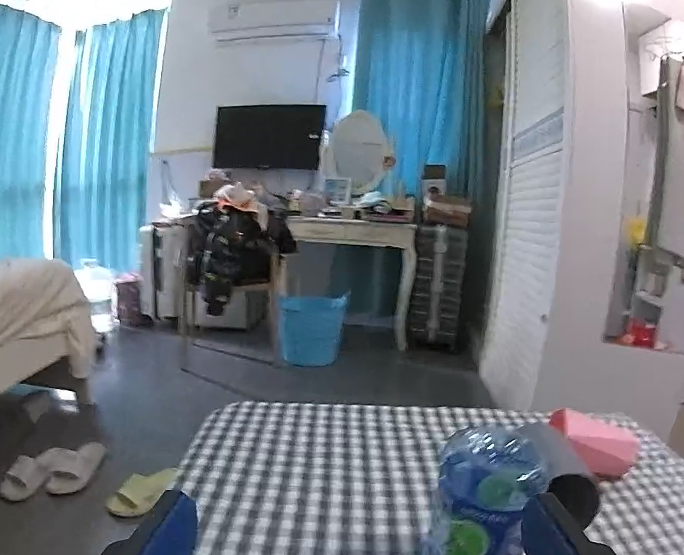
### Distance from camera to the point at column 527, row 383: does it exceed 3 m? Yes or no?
no

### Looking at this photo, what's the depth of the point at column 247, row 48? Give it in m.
In this image, the depth of the point at column 247, row 48 is roughly 2.78 m.

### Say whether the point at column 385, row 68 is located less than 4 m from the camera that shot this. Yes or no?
yes

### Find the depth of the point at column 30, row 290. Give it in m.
From where the picture was taken, the point at column 30, row 290 is about 1.23 m away.

